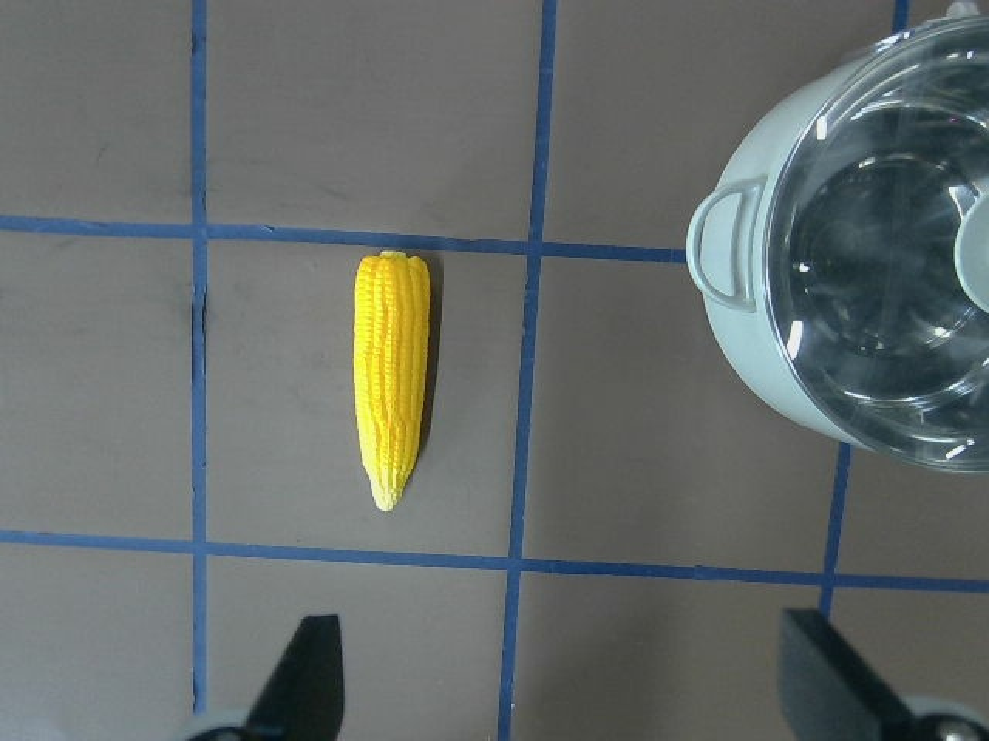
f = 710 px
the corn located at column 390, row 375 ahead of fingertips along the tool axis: 0.324 m
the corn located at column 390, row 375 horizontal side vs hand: Left
